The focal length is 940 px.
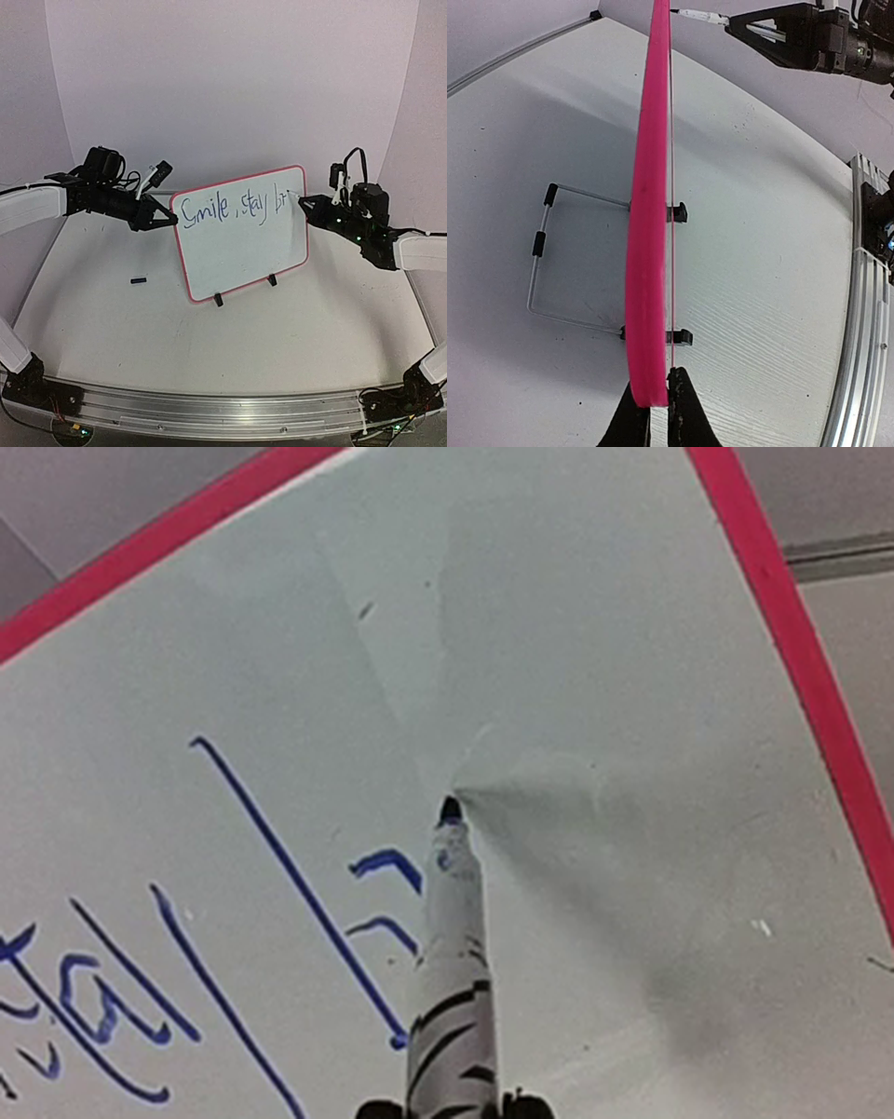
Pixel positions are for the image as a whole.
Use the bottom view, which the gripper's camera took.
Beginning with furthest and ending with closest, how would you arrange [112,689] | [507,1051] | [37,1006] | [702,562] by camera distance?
[37,1006]
[507,1051]
[112,689]
[702,562]

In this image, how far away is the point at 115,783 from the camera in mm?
165

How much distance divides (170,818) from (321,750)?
34 millimetres

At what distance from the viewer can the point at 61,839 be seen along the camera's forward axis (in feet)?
0.572

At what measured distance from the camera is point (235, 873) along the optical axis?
169 millimetres

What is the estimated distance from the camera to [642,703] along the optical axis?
14.2cm

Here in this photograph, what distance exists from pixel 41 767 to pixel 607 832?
0.105 meters

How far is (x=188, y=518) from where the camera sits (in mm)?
139

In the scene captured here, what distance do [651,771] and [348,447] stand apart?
0.068 meters

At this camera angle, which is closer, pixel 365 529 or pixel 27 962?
pixel 365 529

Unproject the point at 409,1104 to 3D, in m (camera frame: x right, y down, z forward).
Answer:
(-0.004, 0.035, 0.098)

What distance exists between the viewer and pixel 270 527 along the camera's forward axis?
0.452ft

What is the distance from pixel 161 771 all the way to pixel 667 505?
0.097 meters

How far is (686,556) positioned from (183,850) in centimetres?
10.3

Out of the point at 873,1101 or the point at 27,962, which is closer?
the point at 873,1101

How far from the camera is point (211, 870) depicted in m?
0.170

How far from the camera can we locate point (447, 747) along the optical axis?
15.0cm

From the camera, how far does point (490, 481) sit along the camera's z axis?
129 mm

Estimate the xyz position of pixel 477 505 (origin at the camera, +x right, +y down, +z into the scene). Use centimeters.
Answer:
(0.4, -4.0, 13.1)

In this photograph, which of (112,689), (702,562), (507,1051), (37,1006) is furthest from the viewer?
(37,1006)

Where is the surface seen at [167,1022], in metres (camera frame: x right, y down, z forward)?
(-0.060, 0.052, 0.192)

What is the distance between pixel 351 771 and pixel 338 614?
0.027m

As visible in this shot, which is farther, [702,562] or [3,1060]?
[3,1060]
